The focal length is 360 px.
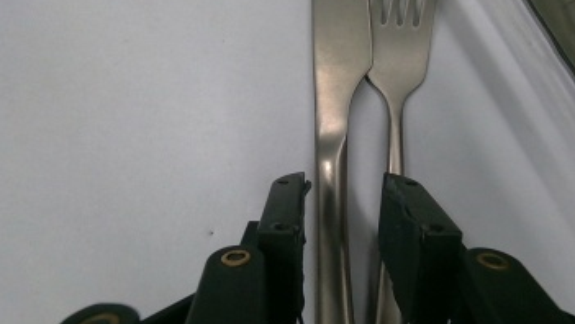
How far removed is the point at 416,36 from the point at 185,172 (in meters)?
0.09

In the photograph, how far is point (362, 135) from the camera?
0.12 m

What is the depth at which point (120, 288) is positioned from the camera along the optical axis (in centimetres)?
11.9

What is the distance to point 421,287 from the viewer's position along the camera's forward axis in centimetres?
6.9

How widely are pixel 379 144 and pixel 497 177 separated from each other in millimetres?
42

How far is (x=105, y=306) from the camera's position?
0.195ft

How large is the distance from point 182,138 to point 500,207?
11.1 cm

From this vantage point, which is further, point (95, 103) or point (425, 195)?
point (95, 103)

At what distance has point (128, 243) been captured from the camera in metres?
0.12

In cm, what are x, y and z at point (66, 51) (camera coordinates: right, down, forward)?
(-7.7, -3.8, 12.9)

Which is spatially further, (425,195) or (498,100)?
(498,100)

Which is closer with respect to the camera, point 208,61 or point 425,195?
point 425,195

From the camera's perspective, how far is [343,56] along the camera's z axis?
0.12 meters

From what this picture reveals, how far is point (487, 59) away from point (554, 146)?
0.04 m

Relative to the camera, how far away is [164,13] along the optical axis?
12.9cm

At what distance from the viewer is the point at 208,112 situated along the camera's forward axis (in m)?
0.12

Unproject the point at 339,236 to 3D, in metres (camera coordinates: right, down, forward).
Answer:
(0.017, 0.025, 0.116)

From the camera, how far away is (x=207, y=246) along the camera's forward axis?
0.12m

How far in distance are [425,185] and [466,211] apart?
0.02m

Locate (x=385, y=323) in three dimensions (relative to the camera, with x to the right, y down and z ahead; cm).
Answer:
(3.2, 5.3, 11.3)

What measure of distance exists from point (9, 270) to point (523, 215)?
0.17m
